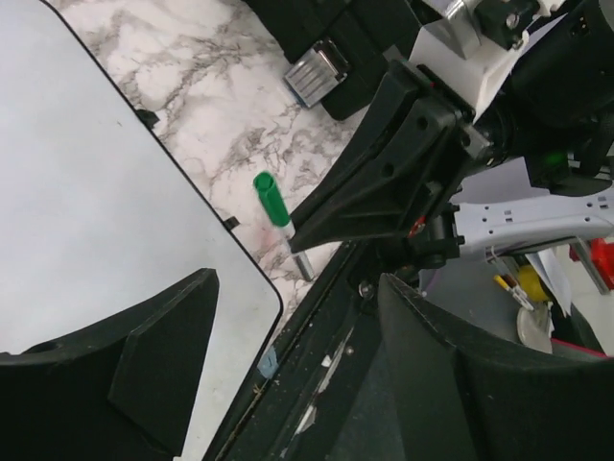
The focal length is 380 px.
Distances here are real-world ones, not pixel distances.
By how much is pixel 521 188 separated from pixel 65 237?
0.788 m

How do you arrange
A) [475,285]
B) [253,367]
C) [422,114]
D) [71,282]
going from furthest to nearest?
[475,285], [253,367], [71,282], [422,114]

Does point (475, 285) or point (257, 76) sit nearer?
point (257, 76)

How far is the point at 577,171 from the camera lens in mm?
277

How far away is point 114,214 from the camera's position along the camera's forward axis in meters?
0.323

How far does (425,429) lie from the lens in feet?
0.269

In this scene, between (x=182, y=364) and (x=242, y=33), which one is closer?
(x=182, y=364)

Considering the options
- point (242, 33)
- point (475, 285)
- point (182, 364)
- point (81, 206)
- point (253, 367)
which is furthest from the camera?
point (475, 285)

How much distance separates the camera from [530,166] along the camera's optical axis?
0.978 feet

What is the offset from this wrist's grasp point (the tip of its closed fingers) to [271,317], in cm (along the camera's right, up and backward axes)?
(-3.6, -7.2, -26.6)

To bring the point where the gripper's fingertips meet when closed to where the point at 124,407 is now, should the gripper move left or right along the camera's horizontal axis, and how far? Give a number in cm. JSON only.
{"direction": "left", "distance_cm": 3.1}

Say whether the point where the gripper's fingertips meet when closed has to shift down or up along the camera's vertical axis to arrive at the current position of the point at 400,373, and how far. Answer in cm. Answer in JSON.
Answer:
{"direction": "down", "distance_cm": 2.0}

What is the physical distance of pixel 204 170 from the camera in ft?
1.564

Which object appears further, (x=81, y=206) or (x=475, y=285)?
(x=475, y=285)

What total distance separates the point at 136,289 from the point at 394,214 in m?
0.215

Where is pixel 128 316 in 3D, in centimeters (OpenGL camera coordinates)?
(-4.6, -2.1, -9.6)

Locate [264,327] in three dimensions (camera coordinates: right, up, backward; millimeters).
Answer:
(-48, -97, -395)

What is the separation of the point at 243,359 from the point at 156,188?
19.0 centimetres

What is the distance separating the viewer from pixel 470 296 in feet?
2.518

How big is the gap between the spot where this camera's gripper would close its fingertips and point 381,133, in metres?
0.121

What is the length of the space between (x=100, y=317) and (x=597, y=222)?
546 mm

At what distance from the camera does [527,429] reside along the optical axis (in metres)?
0.050

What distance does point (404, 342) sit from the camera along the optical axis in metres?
0.100

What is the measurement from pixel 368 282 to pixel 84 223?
41.8 centimetres

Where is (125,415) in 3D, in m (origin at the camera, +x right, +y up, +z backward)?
(-0.037, -0.036, -0.075)

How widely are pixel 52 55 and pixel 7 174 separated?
169mm

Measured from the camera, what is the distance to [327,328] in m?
0.531
